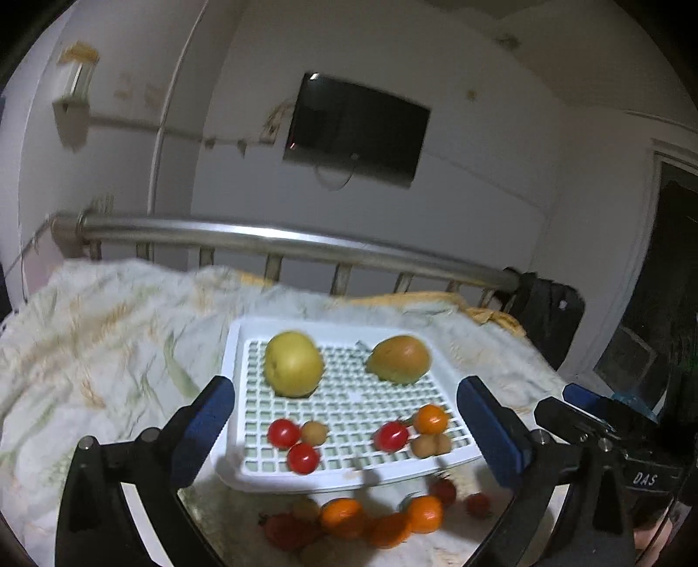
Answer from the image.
Question: Suppose the picture is mirrored top-to-bottom. Is the mango then to the right or left of the yellow apple?
Answer: right

Question: Wedging a spacer between the yellow apple and the mango, should it be placed just left or right of the mango in the image?
Answer: left

Question: Applying a synthetic depth-of-field filter focused right near the lens, which would lose more detail, the yellow apple or the wall screen?
Answer: the wall screen

Question: If the true camera distance of the mango were mistakenly recorded as the distance of the wall screen, would the recorded value for the wall screen be too high or too low?
Answer: too low

